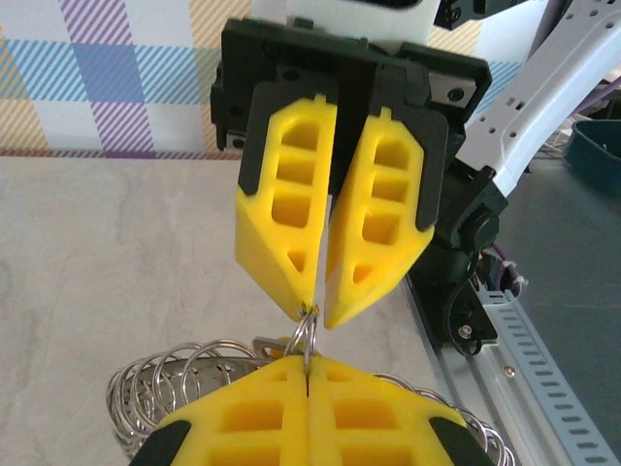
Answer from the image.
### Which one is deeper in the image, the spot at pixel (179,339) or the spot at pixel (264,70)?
the spot at pixel (179,339)

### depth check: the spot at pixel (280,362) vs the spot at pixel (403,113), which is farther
the spot at pixel (403,113)

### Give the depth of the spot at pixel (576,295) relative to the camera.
about 44.4 cm

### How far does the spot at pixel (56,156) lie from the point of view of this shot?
about 66.5 cm

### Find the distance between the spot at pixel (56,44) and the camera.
about 55.6 cm

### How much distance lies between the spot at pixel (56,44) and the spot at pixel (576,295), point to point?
about 78.0 cm

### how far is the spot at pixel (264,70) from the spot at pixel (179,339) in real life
about 30.8 cm

